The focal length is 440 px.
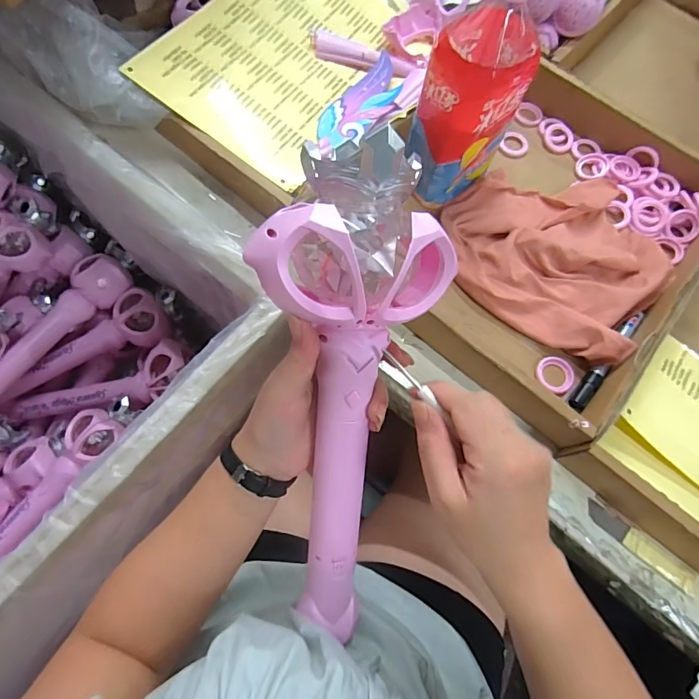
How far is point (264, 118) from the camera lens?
18.80 inches

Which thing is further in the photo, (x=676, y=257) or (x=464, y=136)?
(x=676, y=257)

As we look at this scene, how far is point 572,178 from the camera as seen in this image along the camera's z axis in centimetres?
53.5

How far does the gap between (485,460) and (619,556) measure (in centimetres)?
25.6

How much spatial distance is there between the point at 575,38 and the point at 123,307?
0.73 meters

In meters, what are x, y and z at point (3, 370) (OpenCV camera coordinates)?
(-0.489, 0.029, 0.628)

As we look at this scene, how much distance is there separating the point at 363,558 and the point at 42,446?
0.50 metres

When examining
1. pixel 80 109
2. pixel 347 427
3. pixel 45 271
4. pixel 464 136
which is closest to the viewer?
pixel 347 427

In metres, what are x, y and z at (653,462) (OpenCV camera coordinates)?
(0.284, 0.105, 0.416)

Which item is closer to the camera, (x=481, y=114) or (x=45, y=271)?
(x=481, y=114)

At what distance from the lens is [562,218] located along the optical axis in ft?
1.62

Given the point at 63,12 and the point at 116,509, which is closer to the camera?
the point at 116,509

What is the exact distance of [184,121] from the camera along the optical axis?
0.46 metres

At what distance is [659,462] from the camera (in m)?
0.41

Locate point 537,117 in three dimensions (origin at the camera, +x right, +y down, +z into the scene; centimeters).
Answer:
(24.1, -29.6, 56.7)

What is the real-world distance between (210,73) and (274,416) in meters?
0.40

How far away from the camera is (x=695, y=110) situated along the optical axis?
600 millimetres

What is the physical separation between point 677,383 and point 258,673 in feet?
1.47

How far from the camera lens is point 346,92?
508 mm

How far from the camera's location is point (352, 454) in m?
0.30

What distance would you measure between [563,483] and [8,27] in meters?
0.68

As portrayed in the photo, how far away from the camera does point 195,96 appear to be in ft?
1.52

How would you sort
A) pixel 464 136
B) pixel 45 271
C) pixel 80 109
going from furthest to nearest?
pixel 45 271
pixel 80 109
pixel 464 136
